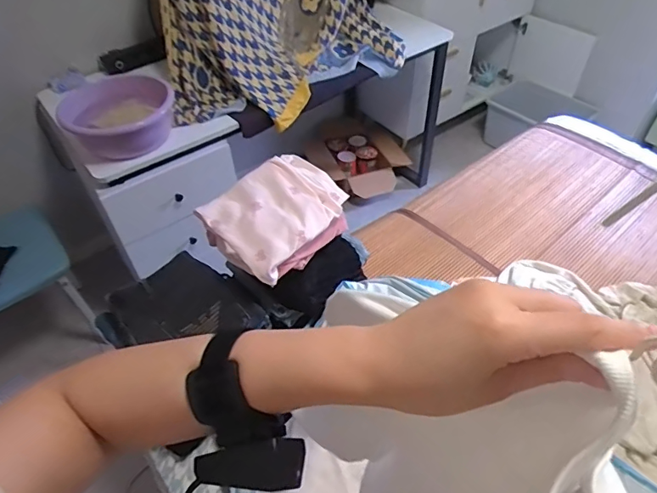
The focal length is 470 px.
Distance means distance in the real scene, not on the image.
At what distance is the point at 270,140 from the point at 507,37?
157.0 cm

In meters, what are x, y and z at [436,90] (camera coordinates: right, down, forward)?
(0.455, -0.654, 1.988)

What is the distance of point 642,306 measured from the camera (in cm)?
124.0

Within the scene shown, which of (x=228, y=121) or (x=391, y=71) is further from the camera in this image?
(x=391, y=71)

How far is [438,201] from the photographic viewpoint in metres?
1.48

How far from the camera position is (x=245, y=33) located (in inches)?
58.36

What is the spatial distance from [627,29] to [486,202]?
1.55m

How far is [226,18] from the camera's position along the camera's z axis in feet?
4.76

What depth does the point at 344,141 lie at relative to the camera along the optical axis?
243.3 cm

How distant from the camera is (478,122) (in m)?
2.53

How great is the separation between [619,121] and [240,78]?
1944 mm

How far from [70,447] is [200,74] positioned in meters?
1.38

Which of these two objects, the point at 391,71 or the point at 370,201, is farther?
the point at 370,201

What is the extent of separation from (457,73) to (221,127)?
1320 millimetres

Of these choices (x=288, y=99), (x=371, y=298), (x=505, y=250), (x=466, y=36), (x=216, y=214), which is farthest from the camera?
(x=466, y=36)

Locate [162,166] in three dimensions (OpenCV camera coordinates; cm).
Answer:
(-47.5, -22.9, 135.4)

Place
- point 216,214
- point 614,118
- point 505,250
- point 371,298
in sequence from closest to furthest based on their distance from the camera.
point 371,298
point 216,214
point 505,250
point 614,118

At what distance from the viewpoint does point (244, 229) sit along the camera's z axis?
954 mm

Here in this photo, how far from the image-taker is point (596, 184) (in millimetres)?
1526

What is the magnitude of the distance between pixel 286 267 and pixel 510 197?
85.6 centimetres

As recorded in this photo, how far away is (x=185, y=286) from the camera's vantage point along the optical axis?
0.98m

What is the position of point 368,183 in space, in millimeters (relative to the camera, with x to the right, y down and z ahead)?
(191, -300, 2247)

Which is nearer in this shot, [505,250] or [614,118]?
[505,250]
